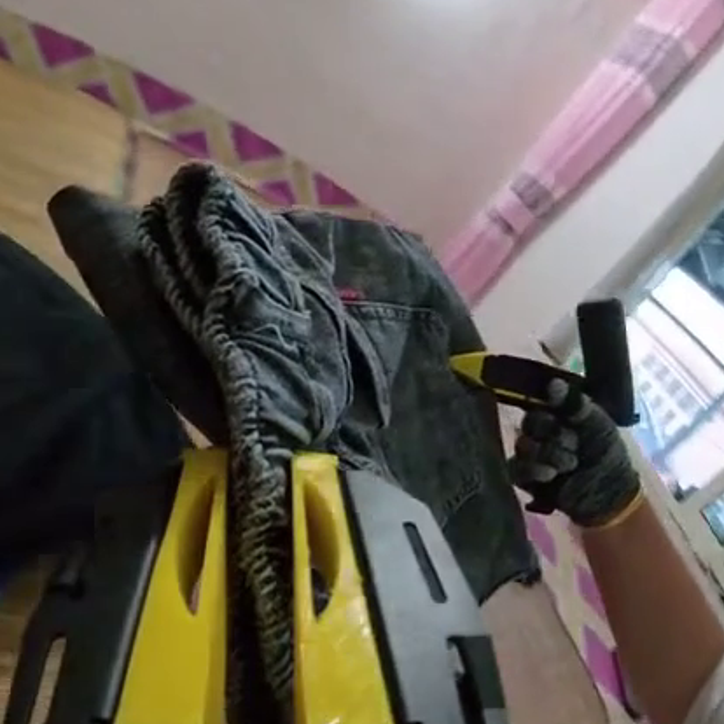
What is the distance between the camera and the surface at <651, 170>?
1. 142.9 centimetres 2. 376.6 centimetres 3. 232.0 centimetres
3.
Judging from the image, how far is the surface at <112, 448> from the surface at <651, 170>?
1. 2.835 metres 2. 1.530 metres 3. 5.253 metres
1.
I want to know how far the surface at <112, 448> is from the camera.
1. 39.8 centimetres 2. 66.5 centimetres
1.
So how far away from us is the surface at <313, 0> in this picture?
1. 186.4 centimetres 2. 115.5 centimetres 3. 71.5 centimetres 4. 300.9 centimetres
1.
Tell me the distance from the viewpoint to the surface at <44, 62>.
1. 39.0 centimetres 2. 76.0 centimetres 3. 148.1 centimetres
3.
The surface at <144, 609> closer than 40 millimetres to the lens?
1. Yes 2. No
2.
